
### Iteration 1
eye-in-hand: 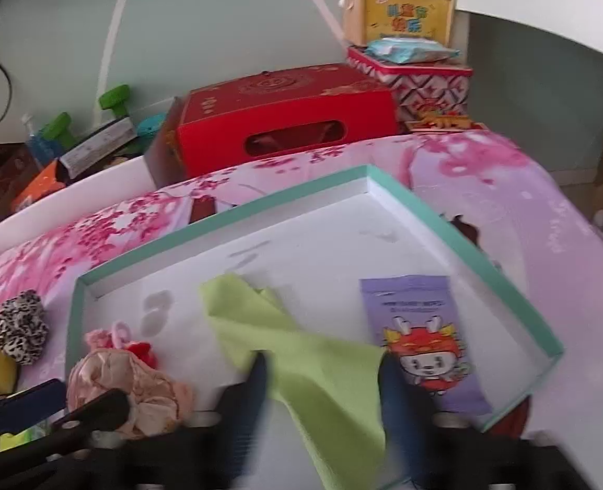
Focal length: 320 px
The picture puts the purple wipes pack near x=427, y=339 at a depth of 168 mm.
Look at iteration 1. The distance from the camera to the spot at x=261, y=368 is 106 mm.

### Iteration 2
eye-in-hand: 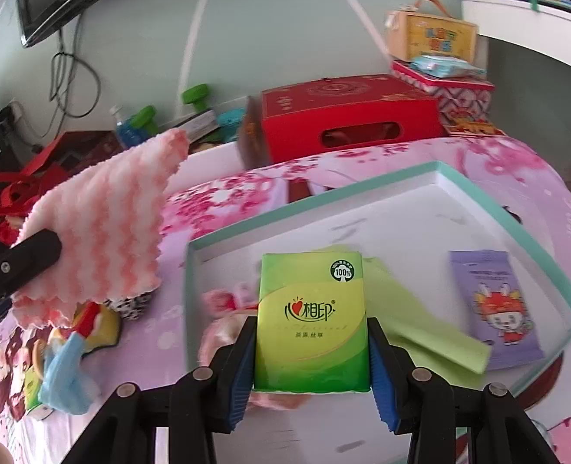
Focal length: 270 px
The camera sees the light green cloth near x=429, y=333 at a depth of 135 mm.
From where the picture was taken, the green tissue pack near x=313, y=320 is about 103 mm away.
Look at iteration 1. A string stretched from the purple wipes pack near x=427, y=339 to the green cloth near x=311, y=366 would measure 68 mm.
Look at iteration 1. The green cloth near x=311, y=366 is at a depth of 160 mm.
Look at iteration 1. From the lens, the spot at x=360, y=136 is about 473 mm away.
